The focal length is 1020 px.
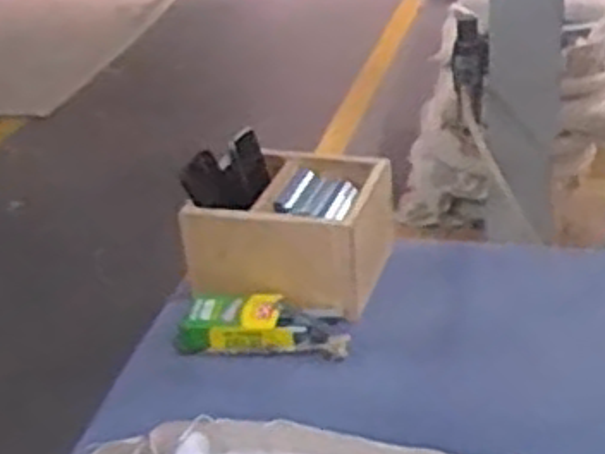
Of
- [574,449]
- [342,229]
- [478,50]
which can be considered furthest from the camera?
[478,50]

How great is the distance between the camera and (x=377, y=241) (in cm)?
127.9

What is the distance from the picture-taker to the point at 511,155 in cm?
197.0

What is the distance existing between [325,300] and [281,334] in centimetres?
7.2

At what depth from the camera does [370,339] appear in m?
1.18

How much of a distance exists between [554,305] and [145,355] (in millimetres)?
485

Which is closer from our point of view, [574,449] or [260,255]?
[574,449]

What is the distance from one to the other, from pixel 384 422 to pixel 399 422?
1.6 cm

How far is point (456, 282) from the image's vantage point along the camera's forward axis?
1.29 metres

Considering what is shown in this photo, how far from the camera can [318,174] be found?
1338mm

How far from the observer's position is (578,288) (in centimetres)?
122.4

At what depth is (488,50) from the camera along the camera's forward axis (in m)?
1.80

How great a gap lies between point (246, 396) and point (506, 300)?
34.1cm

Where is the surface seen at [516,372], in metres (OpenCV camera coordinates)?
(0.232, 0.157, 1.100)

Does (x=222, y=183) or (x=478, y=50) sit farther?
(x=478, y=50)

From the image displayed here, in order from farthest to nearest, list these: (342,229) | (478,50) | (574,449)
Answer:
(478,50), (342,229), (574,449)

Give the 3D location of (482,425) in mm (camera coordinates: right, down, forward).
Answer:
(184, 203, 1042)

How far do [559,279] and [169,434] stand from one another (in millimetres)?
550

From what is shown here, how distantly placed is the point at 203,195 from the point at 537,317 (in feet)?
1.40

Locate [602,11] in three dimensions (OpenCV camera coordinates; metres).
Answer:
(0.802, -0.576, 2.710)

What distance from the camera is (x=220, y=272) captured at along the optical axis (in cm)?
124.5

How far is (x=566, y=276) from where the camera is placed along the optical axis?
1.25m

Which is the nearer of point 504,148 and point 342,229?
point 342,229
